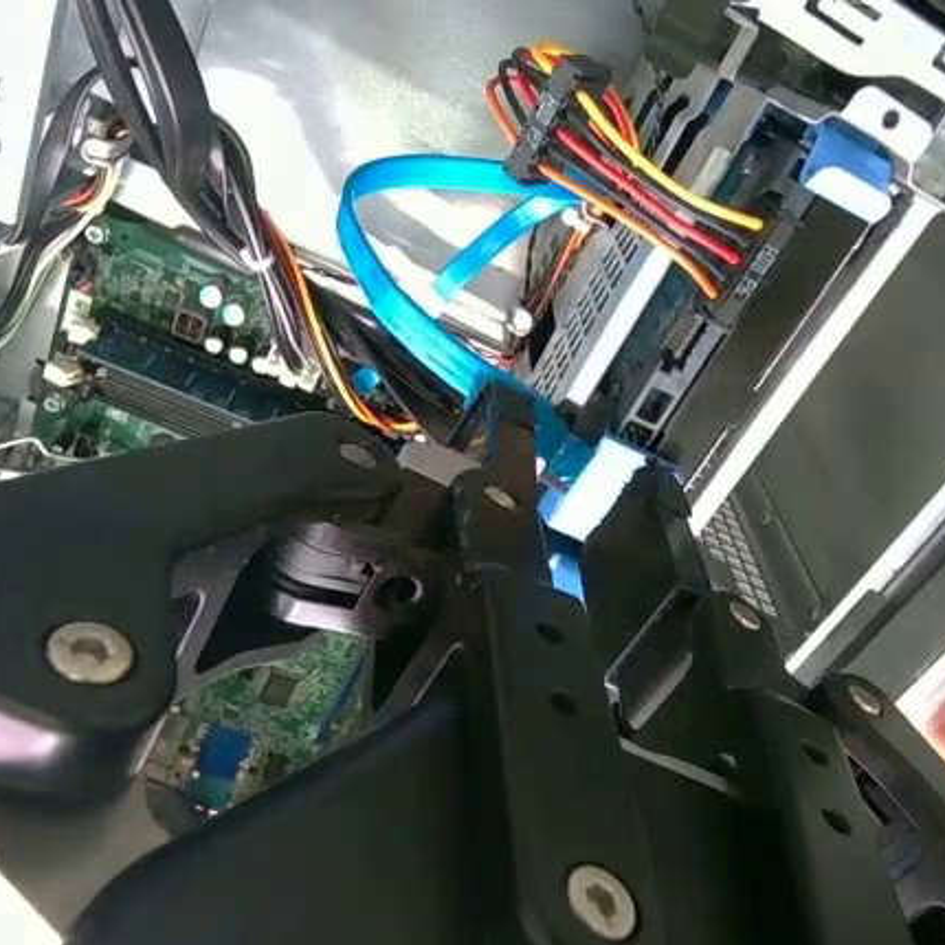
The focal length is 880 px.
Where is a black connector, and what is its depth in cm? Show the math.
Pixel: (576, 71)
Edge pixels: (508, 174), (593, 59)
Size in pixels = √((593 - 508)² + (174 - 59)²) = 143 px
Real size ≈ 2.6 cm
Depth = focal length × real size / size in pixels = 880 × 2.6 / 143 = 16.0 cm
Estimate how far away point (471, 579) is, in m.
0.10
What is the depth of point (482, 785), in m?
0.07
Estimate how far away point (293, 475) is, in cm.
10.0
